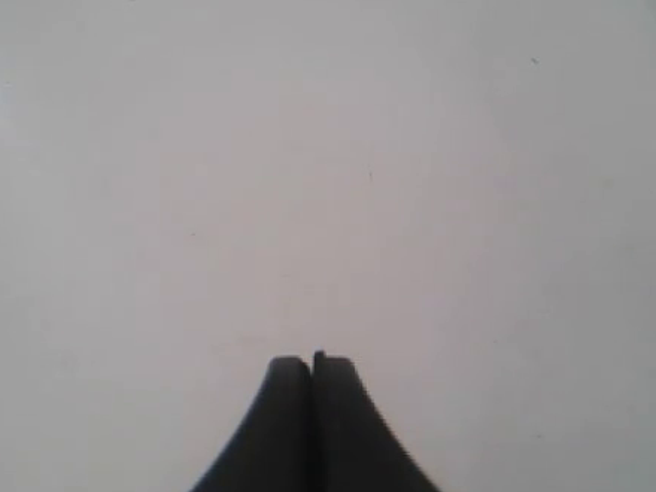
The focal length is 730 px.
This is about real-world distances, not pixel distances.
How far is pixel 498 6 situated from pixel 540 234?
0.627ft

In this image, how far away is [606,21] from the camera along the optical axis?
41.6cm

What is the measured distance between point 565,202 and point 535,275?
0.149 feet

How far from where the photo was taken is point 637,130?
350 millimetres

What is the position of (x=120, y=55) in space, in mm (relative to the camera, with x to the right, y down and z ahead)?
(-129, -118, 446)

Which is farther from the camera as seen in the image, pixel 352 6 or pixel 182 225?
pixel 352 6

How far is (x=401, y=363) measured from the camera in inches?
10.71

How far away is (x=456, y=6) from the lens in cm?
44.5

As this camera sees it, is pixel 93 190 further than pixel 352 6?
No

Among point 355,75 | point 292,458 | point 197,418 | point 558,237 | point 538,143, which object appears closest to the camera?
point 292,458

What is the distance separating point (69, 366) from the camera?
286 mm

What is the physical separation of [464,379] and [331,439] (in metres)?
0.182

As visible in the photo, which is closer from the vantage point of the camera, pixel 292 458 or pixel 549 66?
pixel 292 458

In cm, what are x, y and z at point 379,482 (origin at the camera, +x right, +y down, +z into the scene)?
(0.6, 2.5, 8.1)

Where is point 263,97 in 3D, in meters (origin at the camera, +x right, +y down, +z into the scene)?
(-0.036, -0.082, 0.400)

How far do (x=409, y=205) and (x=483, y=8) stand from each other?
0.176m

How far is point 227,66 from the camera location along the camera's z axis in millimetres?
426

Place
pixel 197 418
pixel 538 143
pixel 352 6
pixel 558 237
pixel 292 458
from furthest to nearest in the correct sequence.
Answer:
pixel 352 6, pixel 538 143, pixel 558 237, pixel 197 418, pixel 292 458

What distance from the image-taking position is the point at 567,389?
0.259m

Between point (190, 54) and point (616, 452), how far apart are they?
32.0 centimetres

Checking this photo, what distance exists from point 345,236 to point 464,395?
0.090 m

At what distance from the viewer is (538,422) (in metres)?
0.251

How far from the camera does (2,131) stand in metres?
0.402
